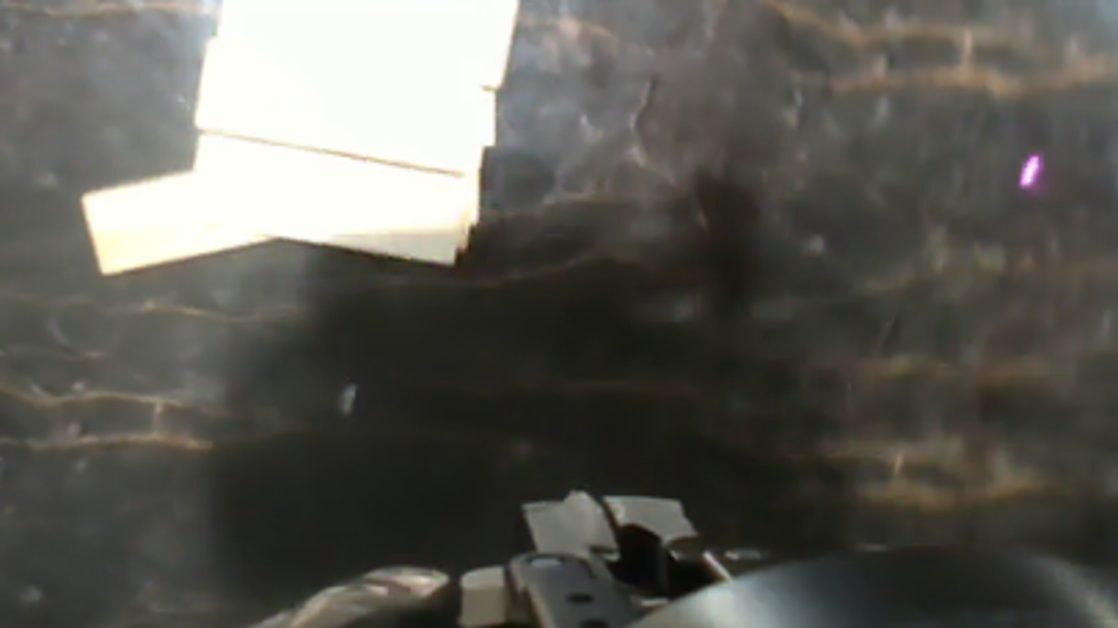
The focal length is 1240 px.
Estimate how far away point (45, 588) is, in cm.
43.9
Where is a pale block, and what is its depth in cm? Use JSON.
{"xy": [161, 218], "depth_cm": 37.3}
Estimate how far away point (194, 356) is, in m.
0.42
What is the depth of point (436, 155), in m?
0.34
